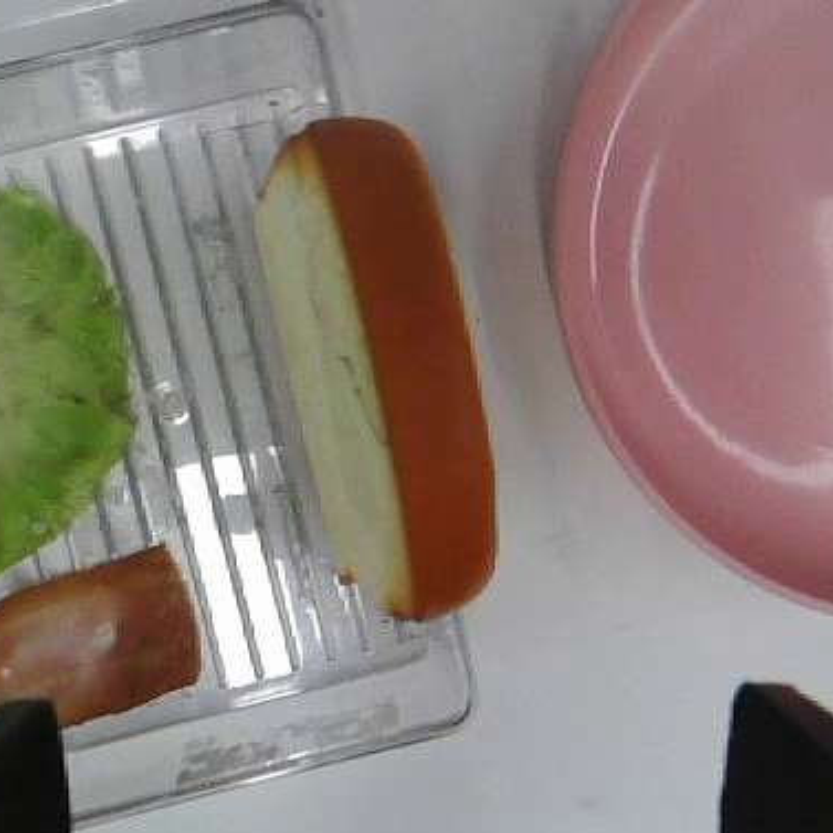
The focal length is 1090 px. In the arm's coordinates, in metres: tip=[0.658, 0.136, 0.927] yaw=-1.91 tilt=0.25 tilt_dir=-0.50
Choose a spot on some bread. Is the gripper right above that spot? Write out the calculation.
Bread: pixel (372, 365)
Spot straight below the gripper: (358, 571)
Error right in the image: about 0.001 m
Error up in the image: about 0.044 m
Image right, in the arm's axes = (cos(yaw), sin(yaw)) = (cos(-1.91), sin(-1.91)) = (-0.333, -0.943)
Image up, in the arm's axes = (-sin(yaw), cos(yaw)) = (0.943, -0.333)
Move = error right * image right + error up * image up = 0.001 * (-0.333, -0.943) + 0.044 * (0.943, -0.333) = (0.041, -0.016) m
New position = tip + move = (0.658, 0.136) + (0.041, -0.016) = (0.699, 0.120) m
Length of the move = sqrt(0.041^2 + (-0.016)^2) = 0.044 m
Lined up (within 0.02 m)? 0.044 >= 0.02, so no
